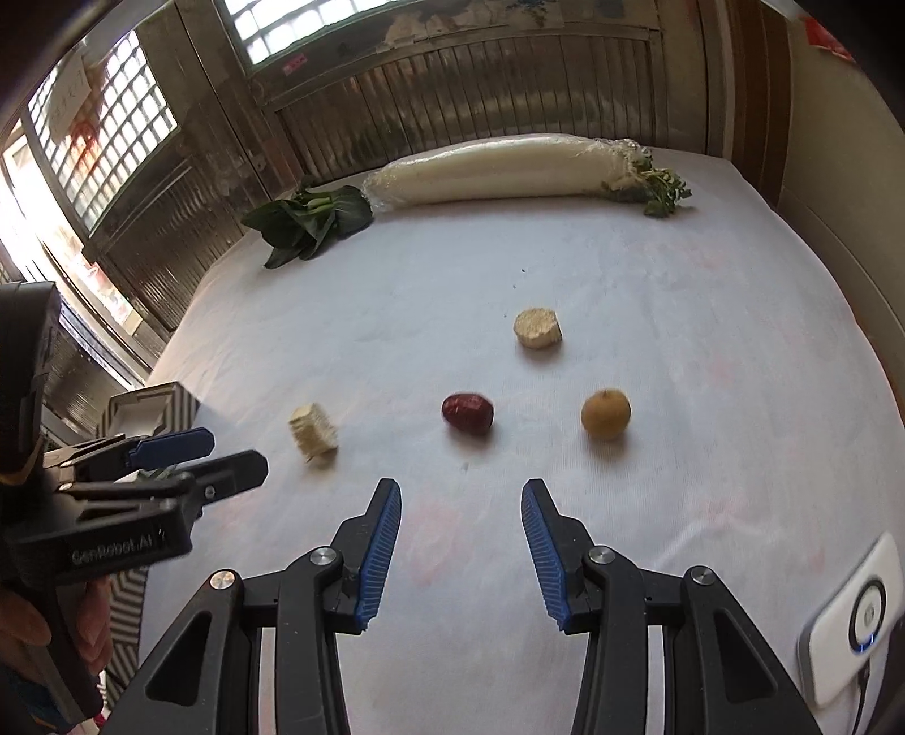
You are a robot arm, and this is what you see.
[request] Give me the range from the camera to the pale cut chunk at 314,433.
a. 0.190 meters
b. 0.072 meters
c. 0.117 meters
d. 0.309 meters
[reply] a
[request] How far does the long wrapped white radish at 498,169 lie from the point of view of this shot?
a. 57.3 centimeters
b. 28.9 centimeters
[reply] b
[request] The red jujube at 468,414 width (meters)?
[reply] 0.029 meters
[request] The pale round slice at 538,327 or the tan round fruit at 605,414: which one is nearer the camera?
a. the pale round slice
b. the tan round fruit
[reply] b
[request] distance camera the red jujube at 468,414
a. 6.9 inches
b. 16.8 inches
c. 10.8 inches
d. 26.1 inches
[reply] a
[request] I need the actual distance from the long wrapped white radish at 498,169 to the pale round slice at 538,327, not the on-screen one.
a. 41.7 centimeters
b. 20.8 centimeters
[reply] b
